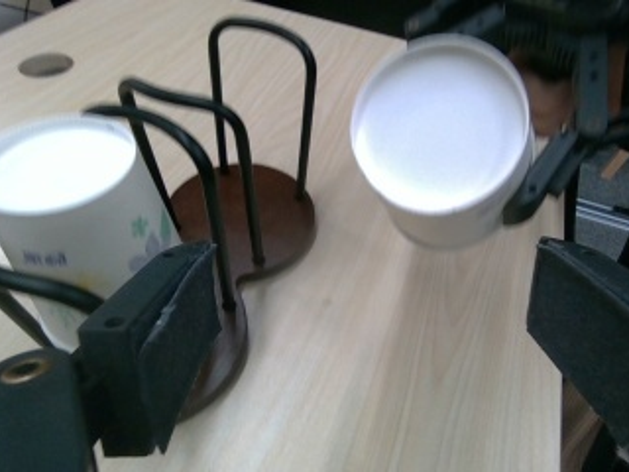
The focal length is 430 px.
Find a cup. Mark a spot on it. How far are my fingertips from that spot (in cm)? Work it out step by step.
Where the fingertips would meet: at (369, 264), depth ~ 11.4 cm
Cup: at (61, 187), depth ~ 14.0 cm
Forward = object depth - fingertip depth = 14.0 - 11.4 = 2.6 cm
Right of the fingertips ~ -9.9 cm
Down from the fingertips ~ -2.3 cm
Straight-line distance = sqrt(forward**2 + right**2 + down**2) = sqrt(2.6**2 + (-9.9)**2 + (-2.3)**2) = 10.5 cm
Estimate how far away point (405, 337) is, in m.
0.265
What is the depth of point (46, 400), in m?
0.056
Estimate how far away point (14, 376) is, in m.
0.061
